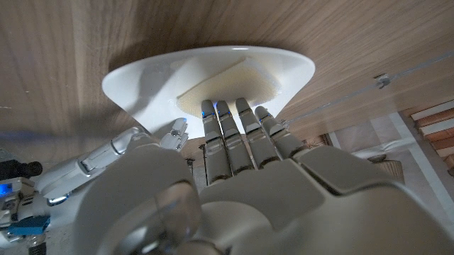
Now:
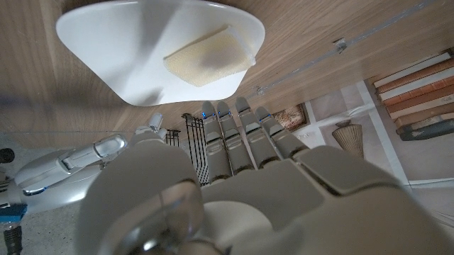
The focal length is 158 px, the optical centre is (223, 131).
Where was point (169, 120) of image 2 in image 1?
[185, 150]
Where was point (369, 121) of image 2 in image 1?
[411, 158]
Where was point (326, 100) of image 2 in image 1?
[354, 131]
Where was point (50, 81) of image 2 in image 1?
[75, 118]
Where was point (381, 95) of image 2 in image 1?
[422, 129]
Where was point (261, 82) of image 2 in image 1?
[287, 116]
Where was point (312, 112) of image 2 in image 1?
[338, 144]
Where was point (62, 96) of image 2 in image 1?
[84, 132]
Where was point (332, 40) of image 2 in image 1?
[373, 76]
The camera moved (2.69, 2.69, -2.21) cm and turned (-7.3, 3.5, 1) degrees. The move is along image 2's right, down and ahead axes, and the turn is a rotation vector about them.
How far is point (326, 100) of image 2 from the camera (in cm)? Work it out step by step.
Match in image 1: (354, 131)
Lens distortion: small
Without the rotation = (354, 131) rotated by (7.3, -3.5, -1) degrees = (339, 109)
Shift in x = 339 - 326 = 13 px
Pixels from centre = 339 - 223 = 116 px
Depth = (focal length * move right - pixels from centre * move ahead) / shift = (158 * 2.69 - 116 * (-2.21)) / 13 = (425.02 - (-256.36)) / 13 = 681.38 / 13 = 52.4 cm
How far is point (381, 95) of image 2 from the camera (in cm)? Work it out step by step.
Match in image 1: (422, 129)
Lens distortion: small
Without the rotation = (422, 129) rotated by (7.3, -3.5, -1) degrees = (400, 106)
Shift in x = 400 - 381 = 19 px
Pixels from centre = 400 - 223 = 177 px
Depth = (focal length * move right - pixels from centre * move ahead) / shift = (158 * 2.69 - 177 * (-2.21)) / 19 = (425.02 - (-391.17)) / 19 = 816.19 / 19 = 43.0 cm
